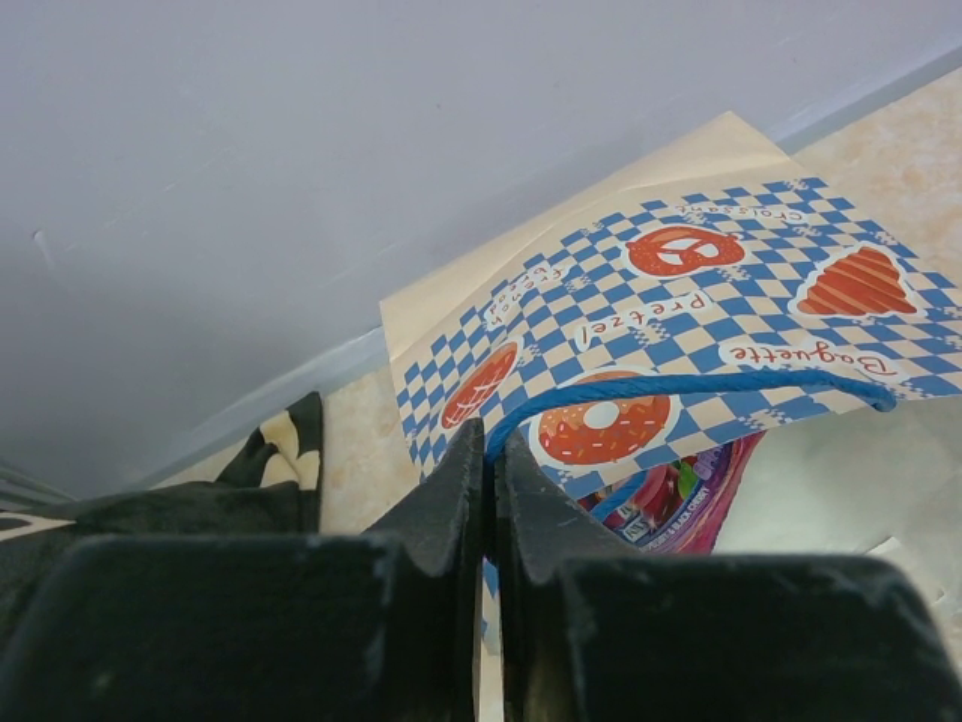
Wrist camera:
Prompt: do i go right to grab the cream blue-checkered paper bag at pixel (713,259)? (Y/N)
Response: Y.

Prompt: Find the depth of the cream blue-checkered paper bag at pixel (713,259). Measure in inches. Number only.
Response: 10.4

